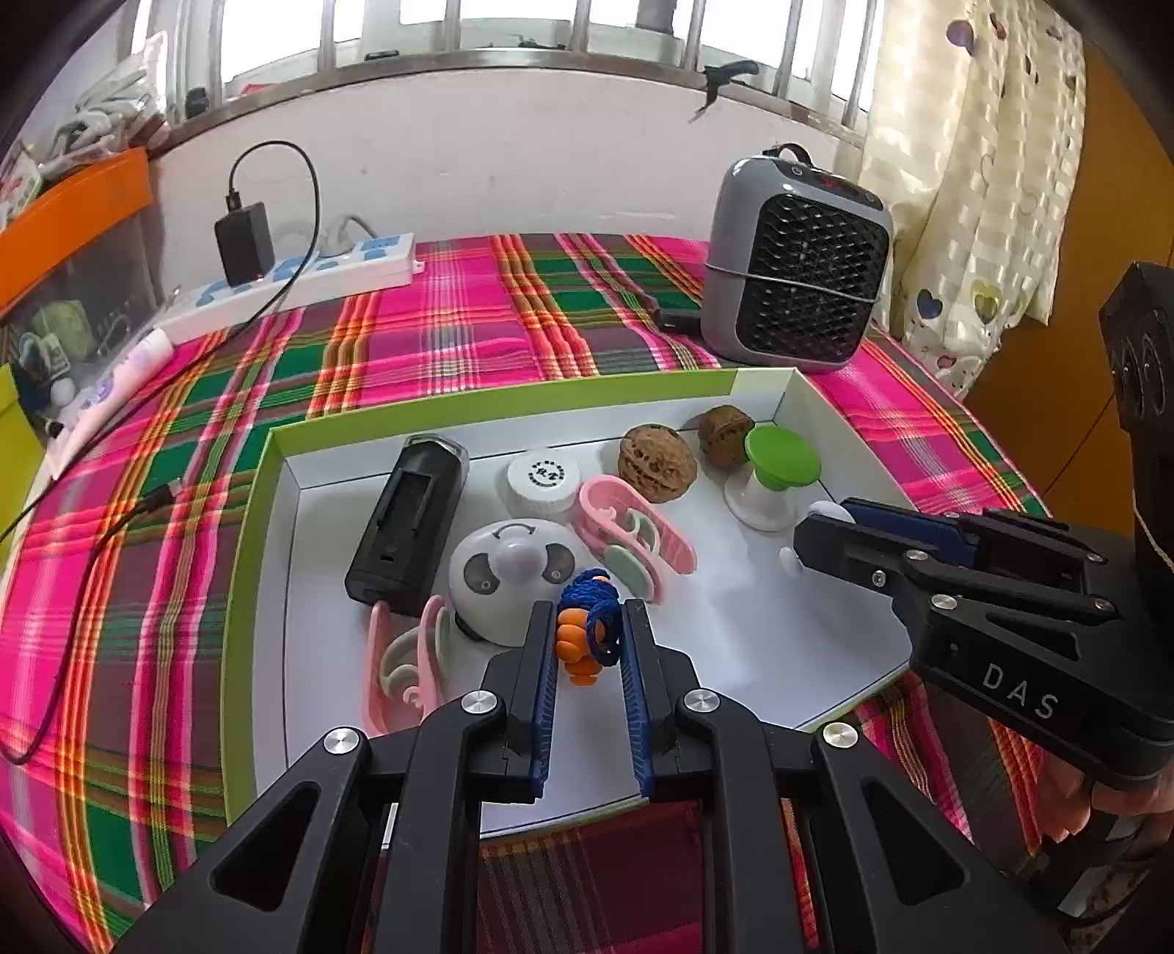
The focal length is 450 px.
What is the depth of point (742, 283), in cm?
21.7
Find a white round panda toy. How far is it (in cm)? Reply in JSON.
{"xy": [511, 564], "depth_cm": 13.2}
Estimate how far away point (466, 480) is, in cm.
17.8
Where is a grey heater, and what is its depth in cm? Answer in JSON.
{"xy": [800, 240], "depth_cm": 19.5}
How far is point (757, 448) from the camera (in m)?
0.17
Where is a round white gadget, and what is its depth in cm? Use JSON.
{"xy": [544, 478], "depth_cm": 16.0}
